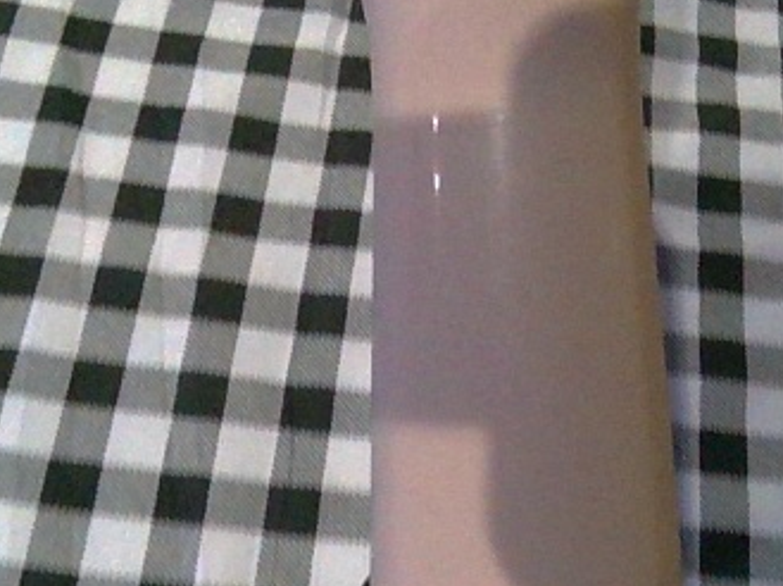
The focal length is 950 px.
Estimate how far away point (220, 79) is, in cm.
21.6
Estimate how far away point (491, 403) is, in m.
0.073
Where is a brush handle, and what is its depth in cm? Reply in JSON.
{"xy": [522, 346], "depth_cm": 7.4}
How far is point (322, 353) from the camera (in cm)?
19.3
